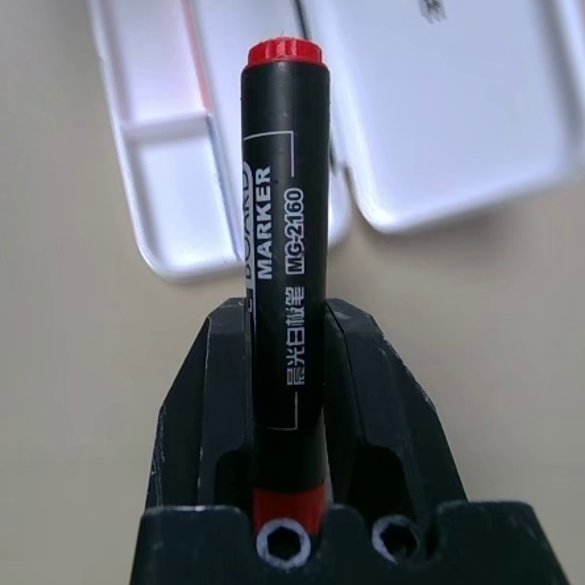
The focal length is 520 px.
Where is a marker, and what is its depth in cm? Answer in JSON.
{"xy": [285, 83], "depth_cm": 10.6}
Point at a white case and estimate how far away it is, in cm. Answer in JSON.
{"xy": [467, 110], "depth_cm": 17.6}
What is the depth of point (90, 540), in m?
0.208
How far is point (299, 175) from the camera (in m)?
0.109
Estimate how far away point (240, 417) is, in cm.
8.4
